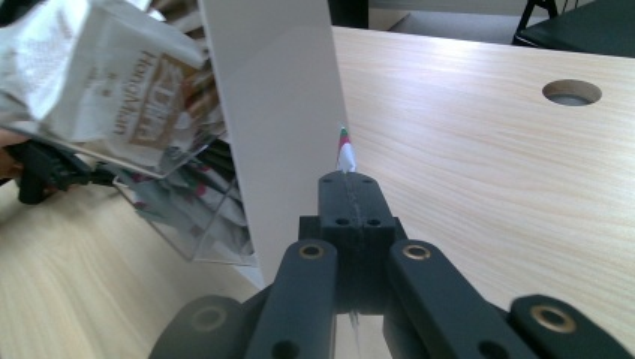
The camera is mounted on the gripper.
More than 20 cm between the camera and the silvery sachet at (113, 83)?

No.

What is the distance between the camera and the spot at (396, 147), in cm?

33.3 cm.

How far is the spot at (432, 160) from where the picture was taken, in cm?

31.0 cm.

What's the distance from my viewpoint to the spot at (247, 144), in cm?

18.3 cm.

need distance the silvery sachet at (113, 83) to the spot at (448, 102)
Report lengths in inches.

13.1 in.

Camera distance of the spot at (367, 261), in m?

0.084 m.

